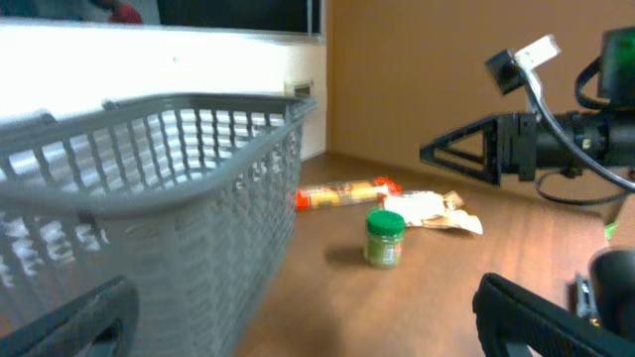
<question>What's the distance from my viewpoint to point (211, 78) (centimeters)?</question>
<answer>About 72.5 cm.</answer>
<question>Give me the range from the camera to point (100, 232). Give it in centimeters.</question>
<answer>About 21.7 cm.</answer>
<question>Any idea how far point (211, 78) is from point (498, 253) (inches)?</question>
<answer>About 27.7 in.</answer>
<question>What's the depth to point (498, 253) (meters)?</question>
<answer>About 0.618 m.</answer>
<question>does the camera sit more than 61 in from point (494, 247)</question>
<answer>No.</answer>
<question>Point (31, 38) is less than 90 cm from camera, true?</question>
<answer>Yes.</answer>
